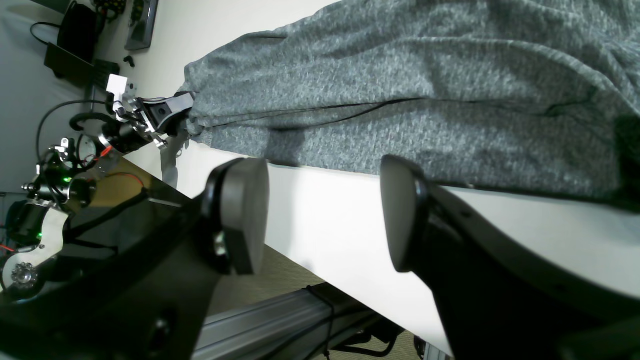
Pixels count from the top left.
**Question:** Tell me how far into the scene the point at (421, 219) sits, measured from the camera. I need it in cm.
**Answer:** 8.0 cm

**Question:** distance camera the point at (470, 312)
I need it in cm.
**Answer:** 6.6 cm

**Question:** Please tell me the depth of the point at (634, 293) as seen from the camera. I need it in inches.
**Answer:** 5.4 in

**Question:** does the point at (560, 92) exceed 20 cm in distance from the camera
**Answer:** no

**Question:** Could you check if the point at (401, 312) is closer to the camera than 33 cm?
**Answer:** yes

